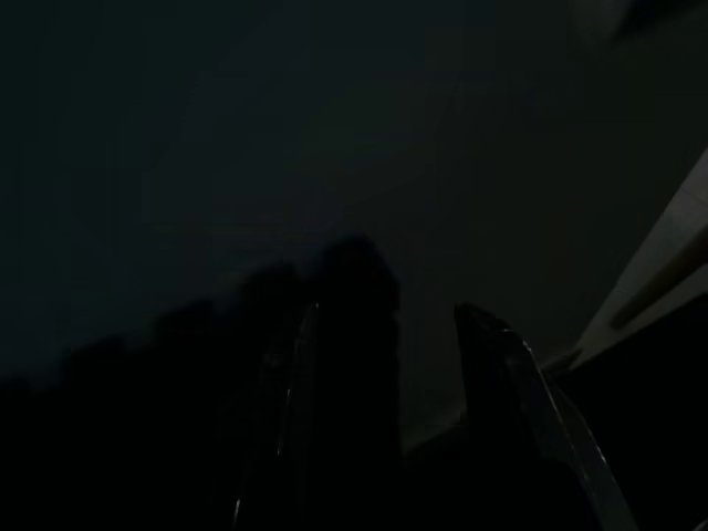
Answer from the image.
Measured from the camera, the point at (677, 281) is 32.6 in away.
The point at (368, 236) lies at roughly 12.3 in from the camera.
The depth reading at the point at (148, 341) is 11.2 in.
